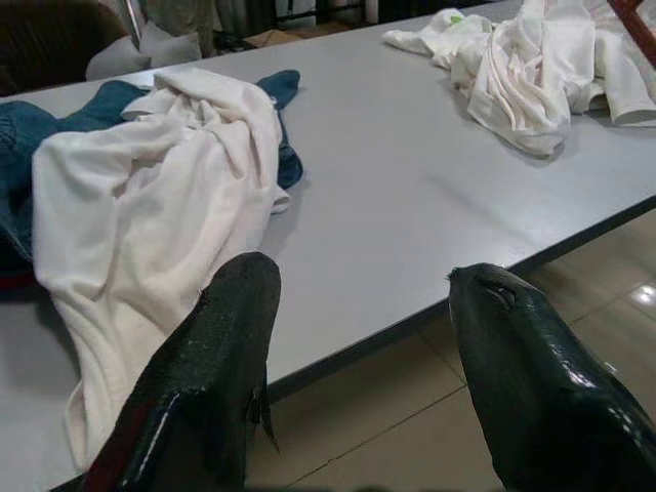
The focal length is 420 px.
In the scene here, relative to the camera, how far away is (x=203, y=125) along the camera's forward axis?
38.6 cm

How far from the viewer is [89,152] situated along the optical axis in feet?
0.805

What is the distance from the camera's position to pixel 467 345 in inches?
3.47

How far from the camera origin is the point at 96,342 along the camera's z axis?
7.80 inches

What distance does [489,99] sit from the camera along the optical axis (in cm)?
42.6

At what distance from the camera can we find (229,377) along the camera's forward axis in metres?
0.062

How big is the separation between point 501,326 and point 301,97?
0.501 meters

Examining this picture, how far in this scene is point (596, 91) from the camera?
423mm

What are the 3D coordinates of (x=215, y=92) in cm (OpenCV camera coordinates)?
(-11.7, -16.4, 42.6)

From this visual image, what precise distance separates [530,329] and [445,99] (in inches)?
18.96

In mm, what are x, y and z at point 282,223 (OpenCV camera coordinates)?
(-35, -20, 313)

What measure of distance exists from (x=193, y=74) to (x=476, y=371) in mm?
496

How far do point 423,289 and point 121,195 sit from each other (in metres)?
0.192

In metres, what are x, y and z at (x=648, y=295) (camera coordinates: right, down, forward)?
(0.904, 0.124, 1.159)

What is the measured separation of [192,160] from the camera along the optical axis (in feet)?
0.903

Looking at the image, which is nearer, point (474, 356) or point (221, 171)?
point (474, 356)

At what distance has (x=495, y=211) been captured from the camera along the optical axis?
1.033 feet

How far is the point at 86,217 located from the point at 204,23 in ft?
4.217

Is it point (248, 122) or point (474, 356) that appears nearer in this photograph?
point (474, 356)

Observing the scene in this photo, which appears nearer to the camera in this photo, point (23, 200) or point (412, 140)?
point (23, 200)

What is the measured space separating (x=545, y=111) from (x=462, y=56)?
0.553ft

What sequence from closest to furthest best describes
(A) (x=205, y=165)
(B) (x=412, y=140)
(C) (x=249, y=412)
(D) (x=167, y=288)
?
(C) (x=249, y=412), (D) (x=167, y=288), (A) (x=205, y=165), (B) (x=412, y=140)

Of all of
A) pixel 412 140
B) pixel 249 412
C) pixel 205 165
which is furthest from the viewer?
pixel 412 140
